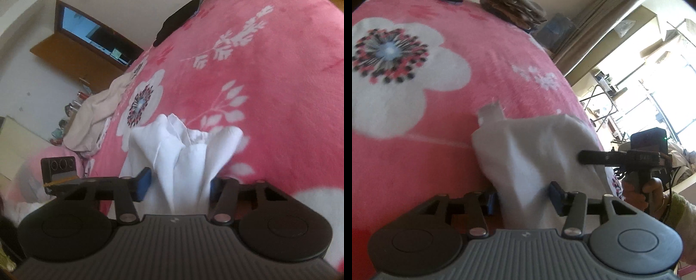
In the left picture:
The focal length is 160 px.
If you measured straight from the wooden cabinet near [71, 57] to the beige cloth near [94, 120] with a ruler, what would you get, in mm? Approximately 2095 mm.
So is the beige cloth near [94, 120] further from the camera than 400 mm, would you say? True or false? True.
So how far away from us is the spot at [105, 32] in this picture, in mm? Approximately 1918 mm.
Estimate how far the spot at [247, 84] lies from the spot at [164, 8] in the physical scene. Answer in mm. Approximately 1653 mm.
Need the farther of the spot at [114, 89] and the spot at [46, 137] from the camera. The spot at [46, 137].
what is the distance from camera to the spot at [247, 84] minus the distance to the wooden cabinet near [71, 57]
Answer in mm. Approximately -1749 mm.
